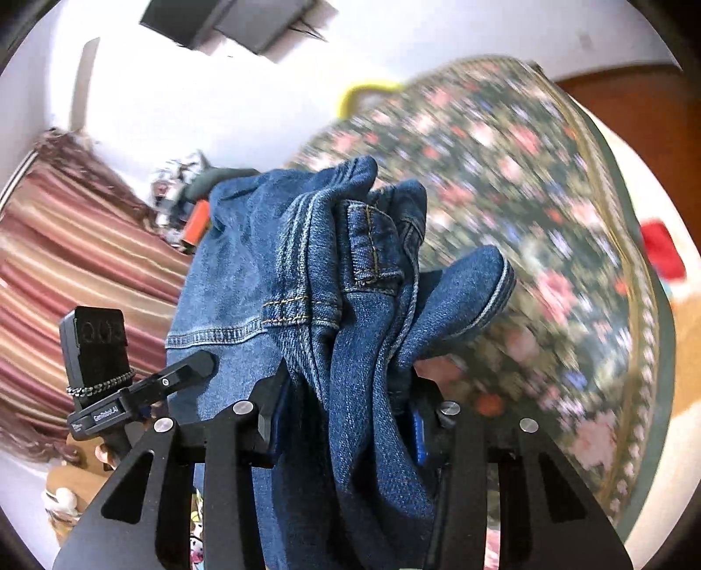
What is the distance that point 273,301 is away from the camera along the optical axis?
0.10 meters

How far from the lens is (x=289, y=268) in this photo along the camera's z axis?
0.313 feet

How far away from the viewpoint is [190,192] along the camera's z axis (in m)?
1.30

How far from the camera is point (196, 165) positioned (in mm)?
1384

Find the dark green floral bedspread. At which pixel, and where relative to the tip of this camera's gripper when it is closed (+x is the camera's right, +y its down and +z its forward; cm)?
[548, 219], offset (21.4, -11.1, 8.7)

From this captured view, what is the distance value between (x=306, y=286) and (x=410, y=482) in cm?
7.4

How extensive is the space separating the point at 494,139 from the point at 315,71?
1.09 meters

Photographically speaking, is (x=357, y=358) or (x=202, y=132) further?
(x=202, y=132)

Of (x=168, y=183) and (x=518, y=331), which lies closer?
(x=518, y=331)

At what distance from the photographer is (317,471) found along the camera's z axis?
0.279 feet

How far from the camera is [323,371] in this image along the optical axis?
0.297 feet

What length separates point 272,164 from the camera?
1492mm

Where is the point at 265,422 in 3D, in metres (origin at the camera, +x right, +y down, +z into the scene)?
(-0.023, 0.039, 0.071)

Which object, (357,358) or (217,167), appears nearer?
(357,358)

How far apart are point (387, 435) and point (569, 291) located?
9.19 inches

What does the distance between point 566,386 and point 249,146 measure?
1.70 meters

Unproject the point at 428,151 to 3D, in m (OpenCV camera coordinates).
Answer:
(0.137, -0.226, 0.382)

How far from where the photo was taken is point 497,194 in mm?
266
